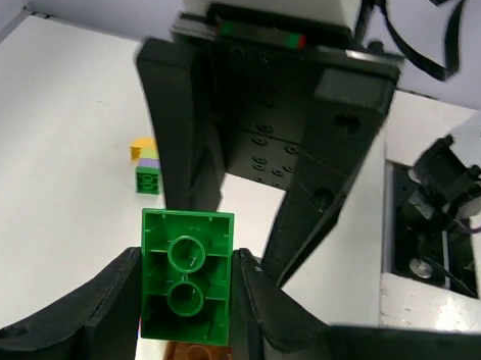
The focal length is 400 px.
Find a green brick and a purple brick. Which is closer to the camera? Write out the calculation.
Green brick: at (185, 245), depth ~ 14.0 cm
Purple brick: at (149, 163), depth ~ 54.2 cm
Comparison: 14.0 < 54.2
Answer: green brick
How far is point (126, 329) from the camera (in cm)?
11.5
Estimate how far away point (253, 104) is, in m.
0.15
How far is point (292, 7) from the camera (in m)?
0.12
